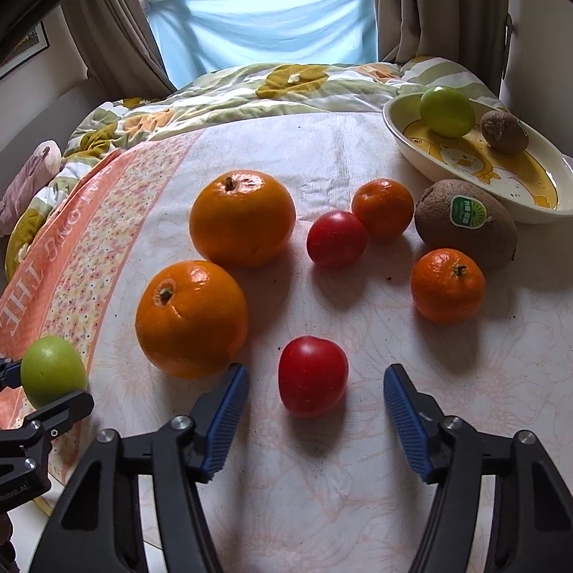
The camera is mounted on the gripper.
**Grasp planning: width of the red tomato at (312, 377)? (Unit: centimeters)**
2.9

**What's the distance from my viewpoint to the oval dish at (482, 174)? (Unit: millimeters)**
179

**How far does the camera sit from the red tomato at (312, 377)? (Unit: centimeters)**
10.4

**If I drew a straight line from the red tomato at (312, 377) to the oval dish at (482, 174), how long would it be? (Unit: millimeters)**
212

